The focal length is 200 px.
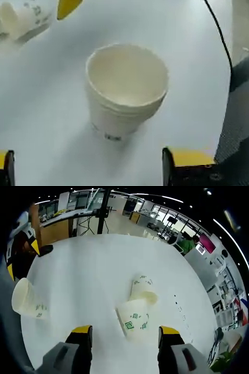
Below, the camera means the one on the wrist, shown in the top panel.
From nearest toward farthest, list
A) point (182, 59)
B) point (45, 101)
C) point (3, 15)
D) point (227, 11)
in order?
point (45, 101) → point (3, 15) → point (182, 59) → point (227, 11)

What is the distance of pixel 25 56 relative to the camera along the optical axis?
0.311 m

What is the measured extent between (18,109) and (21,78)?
0.059 m

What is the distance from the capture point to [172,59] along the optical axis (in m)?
0.368

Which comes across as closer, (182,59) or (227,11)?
(182,59)

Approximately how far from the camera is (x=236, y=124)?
1.356 feet

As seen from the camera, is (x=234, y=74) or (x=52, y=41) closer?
(x=52, y=41)

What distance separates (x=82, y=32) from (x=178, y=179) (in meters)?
0.347

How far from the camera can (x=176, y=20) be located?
0.460 m

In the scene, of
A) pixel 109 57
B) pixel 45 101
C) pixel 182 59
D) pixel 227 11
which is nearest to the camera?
pixel 109 57

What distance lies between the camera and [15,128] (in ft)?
0.766

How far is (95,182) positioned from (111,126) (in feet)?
0.255

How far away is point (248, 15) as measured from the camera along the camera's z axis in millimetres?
2544

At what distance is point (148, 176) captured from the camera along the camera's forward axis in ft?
0.755

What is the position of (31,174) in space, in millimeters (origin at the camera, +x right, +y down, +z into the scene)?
(-101, 98, 204)

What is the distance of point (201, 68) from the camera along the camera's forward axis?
36.4 centimetres

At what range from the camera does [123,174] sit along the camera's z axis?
228 millimetres

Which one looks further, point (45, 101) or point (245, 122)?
point (245, 122)

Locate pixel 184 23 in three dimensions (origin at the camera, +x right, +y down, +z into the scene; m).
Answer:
(0.149, -0.160, 0.458)

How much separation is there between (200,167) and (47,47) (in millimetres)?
318

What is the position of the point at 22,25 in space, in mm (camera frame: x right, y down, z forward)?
(-172, -113, 301)

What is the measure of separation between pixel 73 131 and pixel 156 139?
0.107 metres

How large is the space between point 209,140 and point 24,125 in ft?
0.836
